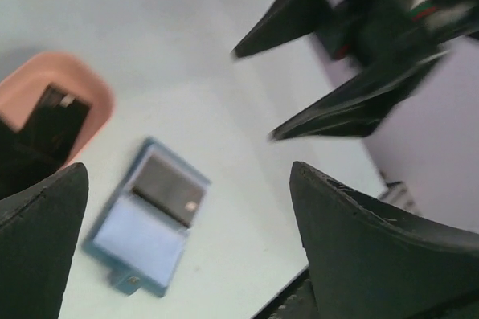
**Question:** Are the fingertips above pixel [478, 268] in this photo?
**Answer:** yes

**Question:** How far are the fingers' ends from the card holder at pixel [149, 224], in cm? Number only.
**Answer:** 26.0

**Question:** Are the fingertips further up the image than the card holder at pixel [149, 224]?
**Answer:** yes

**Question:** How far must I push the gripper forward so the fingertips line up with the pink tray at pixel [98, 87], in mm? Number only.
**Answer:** 206

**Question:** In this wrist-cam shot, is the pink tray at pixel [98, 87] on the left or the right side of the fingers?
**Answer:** left

